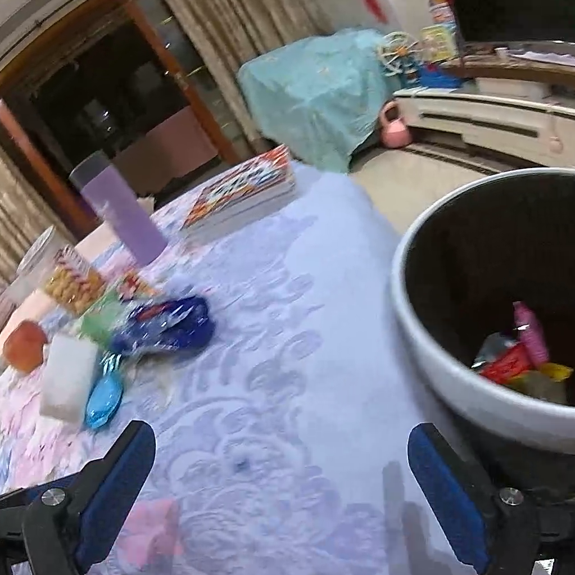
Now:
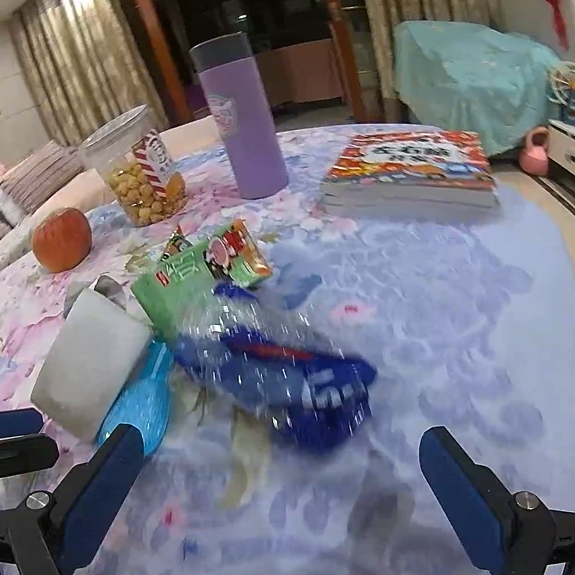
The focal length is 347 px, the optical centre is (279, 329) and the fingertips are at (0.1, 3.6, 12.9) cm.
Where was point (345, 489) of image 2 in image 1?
[213, 363]
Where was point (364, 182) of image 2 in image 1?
[205, 218]
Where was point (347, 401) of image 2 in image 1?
[191, 313]
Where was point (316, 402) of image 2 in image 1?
[175, 320]
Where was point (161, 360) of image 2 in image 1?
[111, 364]
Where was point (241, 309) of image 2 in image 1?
[136, 303]
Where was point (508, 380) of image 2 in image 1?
[291, 272]
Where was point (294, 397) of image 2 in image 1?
[165, 324]
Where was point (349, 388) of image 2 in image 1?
[191, 308]
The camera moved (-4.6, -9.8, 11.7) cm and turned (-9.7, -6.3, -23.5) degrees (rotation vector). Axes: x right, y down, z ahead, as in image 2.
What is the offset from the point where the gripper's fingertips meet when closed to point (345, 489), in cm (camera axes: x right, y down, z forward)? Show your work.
Same point in image 1: (213, 363)
Lens distortion: large, but it mostly cancels out here
With the camera's turn undone = (213, 363) rotated by (9.7, 6.3, 23.5) degrees = (255, 284)
Disparity in y = 284 − 489 = -205 px
Pixels from centre = 284 − 329 = -45 px
Depth = (focal length × move down − pixels from centre × move ahead) ÷ disparity = (347 × (-9.8) − (-45) × 11.7) ÷ (-205) = (-3400.6 − (-526.5)) ÷ (-205) = -2874.1 ÷ (-205) = 14.0 cm
Right of the camera ≈ 3.0 cm
Down from the camera ≈ 7.1 cm
Offset = (right, down, depth) − fingertips = (3.0, 7.1, 14.0) − (0.1, 3.6, 12.9) = (2.9, 3.5, 1.1) cm
Between the fingers? no
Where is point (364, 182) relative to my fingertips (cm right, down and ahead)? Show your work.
Same point in image 1: (205, 218)
Lens distortion: too large to triangulate
Depth by eye ≈ 28.0 cm
Right of the camera ≈ 7.5 cm
Down from the camera ≈ -12.9 cm
Offset = (right, down, depth) − fingertips = (7.5, -12.9, 28.0) − (0.1, 3.6, 12.9) = (7.4, -16.5, 15.1) cm
Between the fingers? no
